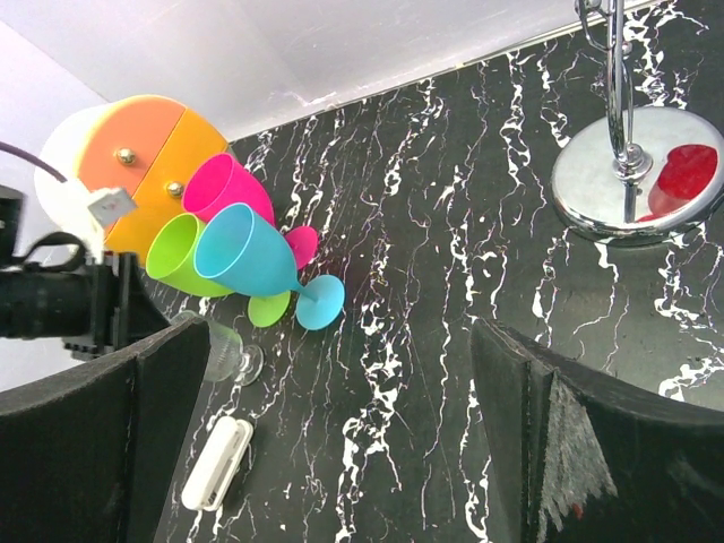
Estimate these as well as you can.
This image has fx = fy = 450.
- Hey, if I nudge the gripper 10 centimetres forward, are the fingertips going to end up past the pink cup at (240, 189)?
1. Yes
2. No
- 2
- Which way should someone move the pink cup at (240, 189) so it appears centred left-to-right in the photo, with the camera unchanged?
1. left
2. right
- 2
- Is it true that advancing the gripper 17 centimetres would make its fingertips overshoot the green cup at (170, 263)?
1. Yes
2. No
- 2
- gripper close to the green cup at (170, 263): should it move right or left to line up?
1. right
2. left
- 2
